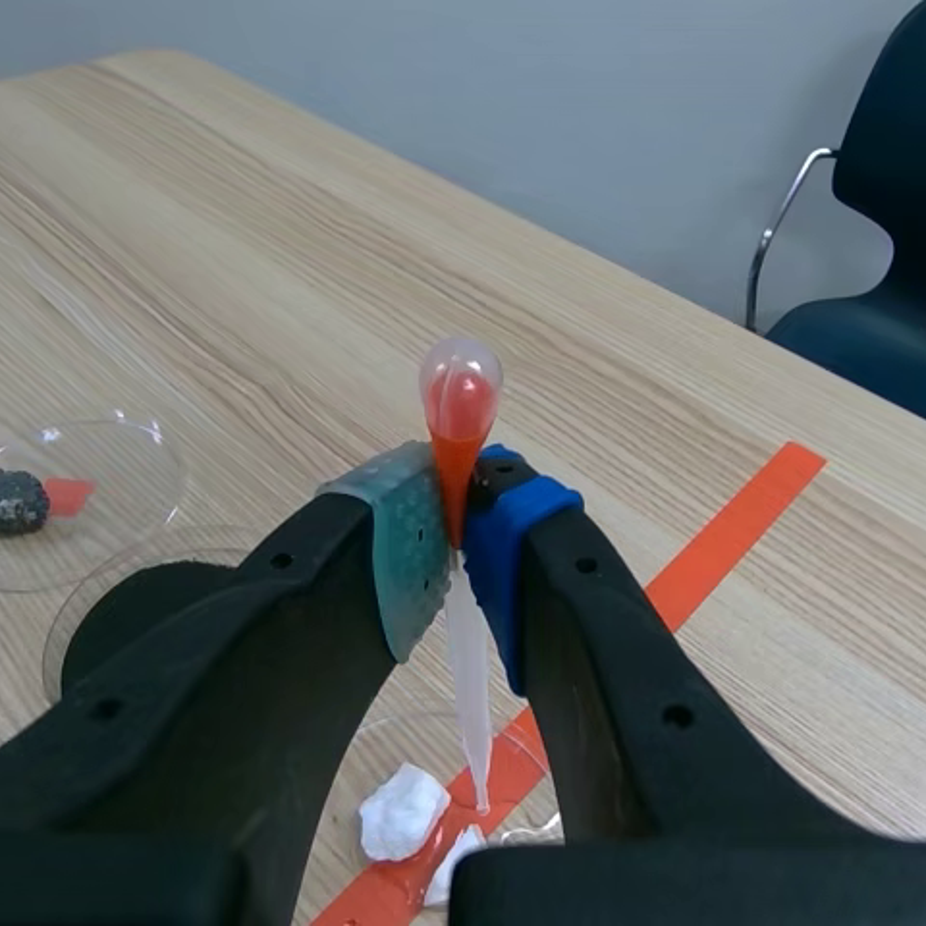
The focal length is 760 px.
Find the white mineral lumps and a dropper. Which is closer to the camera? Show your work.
White mineral lumps: at (406, 813), depth ≈ 21.8 cm
Dropper: at (462, 406), depth ≈ 9.3 cm
Compare the depths: 9.3 < 21.8
Closer: dropper
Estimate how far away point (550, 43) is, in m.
0.850
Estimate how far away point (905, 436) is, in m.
0.365
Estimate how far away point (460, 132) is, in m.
0.943
